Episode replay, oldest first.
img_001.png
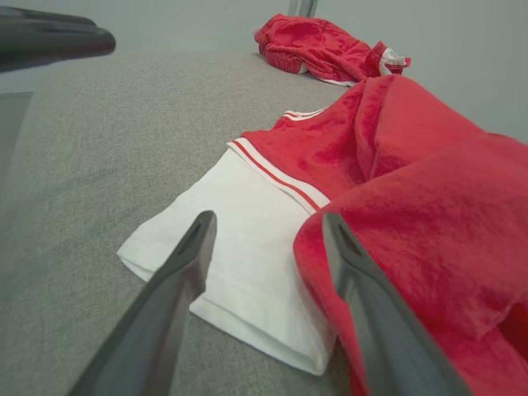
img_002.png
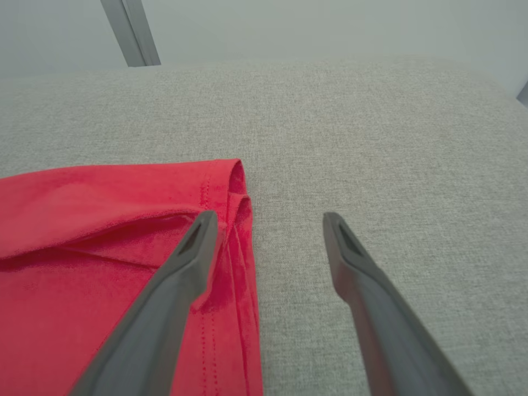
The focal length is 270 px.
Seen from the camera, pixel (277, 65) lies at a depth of 31.6 centimeters.
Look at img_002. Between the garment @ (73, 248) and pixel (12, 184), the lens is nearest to the garment @ (73, 248).
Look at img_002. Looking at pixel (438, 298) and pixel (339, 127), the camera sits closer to pixel (438, 298).
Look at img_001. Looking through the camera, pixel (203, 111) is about 27.7 centimeters away.
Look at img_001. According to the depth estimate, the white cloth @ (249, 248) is 17.6 centimeters from the camera.
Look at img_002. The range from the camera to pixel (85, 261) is 14.6 centimeters.
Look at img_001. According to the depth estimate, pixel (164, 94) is 29.4 centimeters from the camera.
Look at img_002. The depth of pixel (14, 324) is 12.9 centimeters.
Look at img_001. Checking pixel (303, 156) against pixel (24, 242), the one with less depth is pixel (24, 242).
